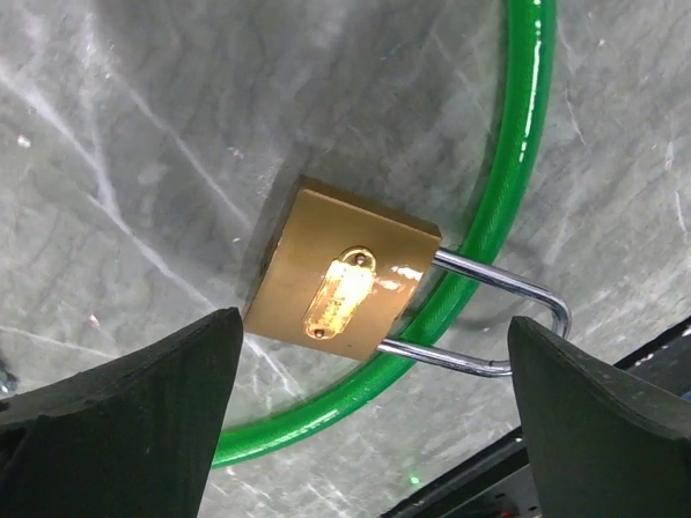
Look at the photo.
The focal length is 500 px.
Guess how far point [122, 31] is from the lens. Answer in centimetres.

11.8 centimetres

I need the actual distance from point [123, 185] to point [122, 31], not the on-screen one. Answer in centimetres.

4.1 centimetres

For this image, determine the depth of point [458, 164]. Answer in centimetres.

15.1 centimetres

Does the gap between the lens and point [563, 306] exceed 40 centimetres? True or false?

false

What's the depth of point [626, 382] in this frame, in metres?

0.089 metres

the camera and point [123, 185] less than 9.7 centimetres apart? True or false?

false

